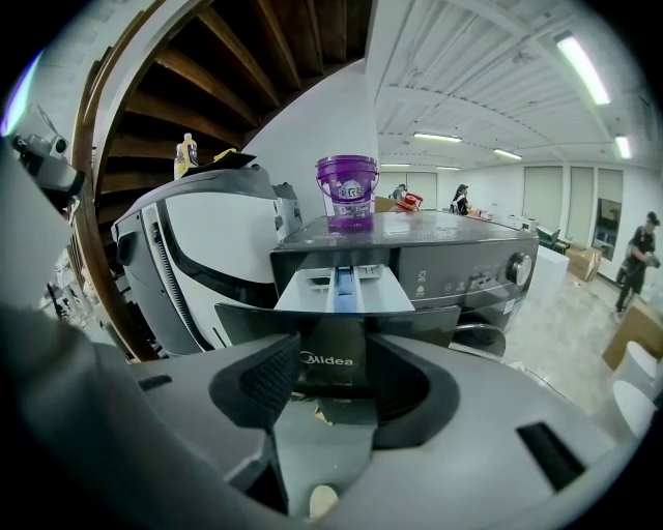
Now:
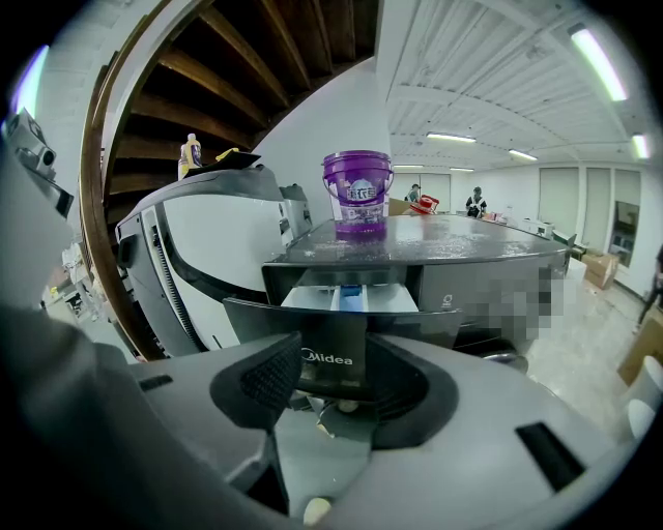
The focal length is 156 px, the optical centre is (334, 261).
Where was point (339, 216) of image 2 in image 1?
[331, 212]
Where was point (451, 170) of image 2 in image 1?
[437, 168]
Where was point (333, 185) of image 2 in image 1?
[326, 185]
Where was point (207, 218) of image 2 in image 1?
[209, 215]
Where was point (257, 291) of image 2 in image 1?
[258, 282]
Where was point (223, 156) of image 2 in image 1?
[221, 156]
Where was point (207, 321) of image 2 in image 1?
[208, 314]
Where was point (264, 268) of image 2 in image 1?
[272, 255]
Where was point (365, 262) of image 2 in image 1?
[355, 246]
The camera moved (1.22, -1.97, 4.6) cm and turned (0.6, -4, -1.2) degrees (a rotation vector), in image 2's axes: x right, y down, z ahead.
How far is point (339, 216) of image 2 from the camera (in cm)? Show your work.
Same point in image 1: (331, 212)
Lens distortion: small
With the camera's turn undone = (331, 212) rotated by (-0.6, 4, 1.2) degrees = (343, 214)
Shift in x = 343 − 339 = 4 px, too small to triangulate
Depth by eye ≈ 36.3 cm
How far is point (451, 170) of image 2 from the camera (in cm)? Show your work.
Same point in image 1: (437, 168)
Lens distortion: too large to triangulate
Depth by eye ≈ 449.1 cm
